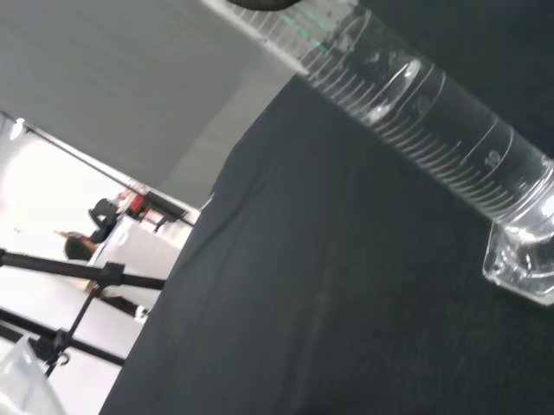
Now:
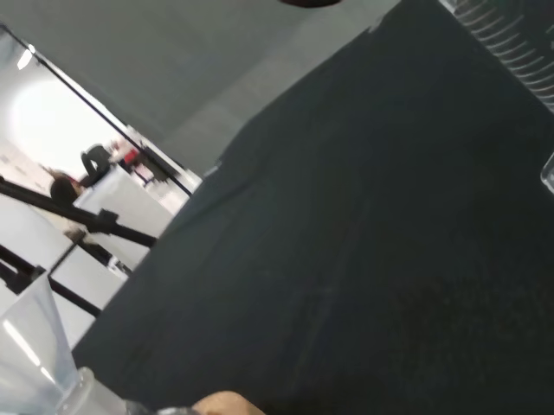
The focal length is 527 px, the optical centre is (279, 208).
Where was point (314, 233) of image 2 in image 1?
[303, 244]
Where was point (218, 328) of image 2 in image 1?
[229, 354]
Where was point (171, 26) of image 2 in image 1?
[147, 71]
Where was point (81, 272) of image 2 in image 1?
[105, 326]
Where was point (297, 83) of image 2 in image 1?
[272, 101]
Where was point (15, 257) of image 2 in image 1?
[36, 325]
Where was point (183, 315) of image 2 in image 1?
[197, 349]
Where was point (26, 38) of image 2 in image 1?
[11, 112]
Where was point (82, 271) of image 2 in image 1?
[106, 324]
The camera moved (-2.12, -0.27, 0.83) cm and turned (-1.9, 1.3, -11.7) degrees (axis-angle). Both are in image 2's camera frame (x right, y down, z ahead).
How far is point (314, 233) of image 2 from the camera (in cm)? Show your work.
Same point in image 1: (303, 244)
Lens distortion: small
Without the rotation = (303, 244) rotated by (1.9, -1.3, 11.7) degrees = (285, 229)
Shift in x = 285 - 314 = -29 px
Pixels from centre = 285 - 279 = 6 px
Depth = (focal length * move right - pixels from centre * move ahead) / shift = (527 * (-2.12) - 6 * 0.83) / (-29) = (-1117.24 - 4.98) / (-29) = -1122.22 / (-29) = 38.7 cm
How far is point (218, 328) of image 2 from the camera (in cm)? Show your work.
Same point in image 1: (229, 354)
Lens distortion: small
Without the rotation = (229, 354) rotated by (1.9, -1.3, 11.7) degrees = (191, 322)
Shift in x = 191 - 218 = -27 px
Pixels from centre = 191 - 279 = -88 px
Depth = (focal length * move right - pixels from centre * move ahead) / shift = (527 * (-2.12) - (-88) * 0.83) / (-27) = (-1117.24 - (-73.04)) / (-27) = -1044.2 / (-27) = 38.7 cm
